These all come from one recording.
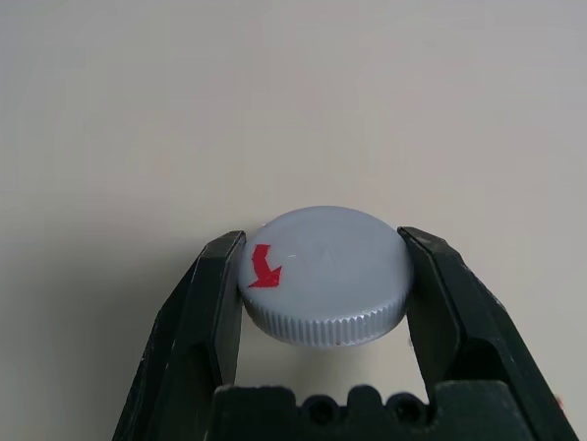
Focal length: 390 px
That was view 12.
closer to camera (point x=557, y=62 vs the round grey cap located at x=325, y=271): the round grey cap located at x=325, y=271
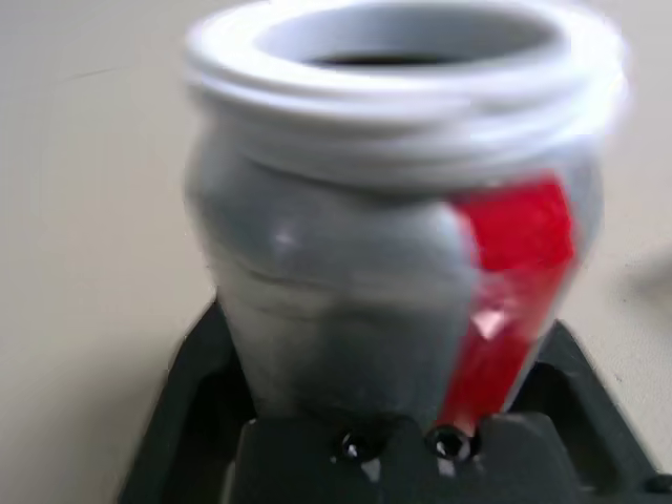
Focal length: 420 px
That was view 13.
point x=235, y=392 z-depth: 0.085 m
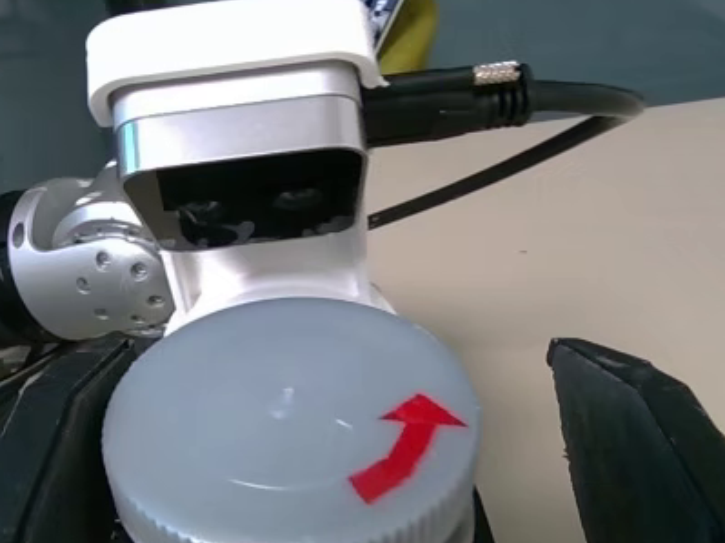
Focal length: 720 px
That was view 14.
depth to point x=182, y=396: 0.104 m
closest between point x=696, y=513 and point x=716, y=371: point x=696, y=513
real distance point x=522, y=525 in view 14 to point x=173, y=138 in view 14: 0.260 m
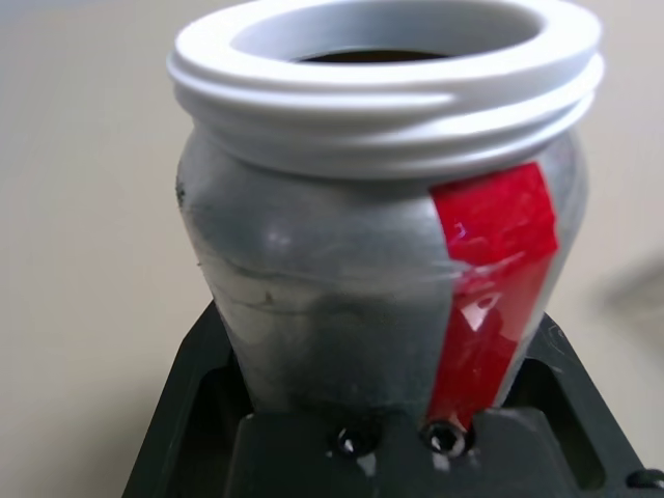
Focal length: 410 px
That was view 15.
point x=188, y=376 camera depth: 0.080 m
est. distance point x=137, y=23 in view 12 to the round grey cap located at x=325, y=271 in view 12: 0.259 m
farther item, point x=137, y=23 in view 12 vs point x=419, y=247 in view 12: point x=137, y=23 in view 12
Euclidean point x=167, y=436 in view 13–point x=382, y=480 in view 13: 0.038 m
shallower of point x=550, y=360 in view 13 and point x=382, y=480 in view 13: point x=382, y=480 in view 13
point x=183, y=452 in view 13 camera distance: 0.070 m
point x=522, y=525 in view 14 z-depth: 0.328 m
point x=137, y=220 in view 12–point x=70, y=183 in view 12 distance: 0.045 m
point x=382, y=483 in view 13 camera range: 0.056 m
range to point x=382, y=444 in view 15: 0.059 m
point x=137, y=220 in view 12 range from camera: 0.191 m
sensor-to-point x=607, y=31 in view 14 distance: 1.135 m
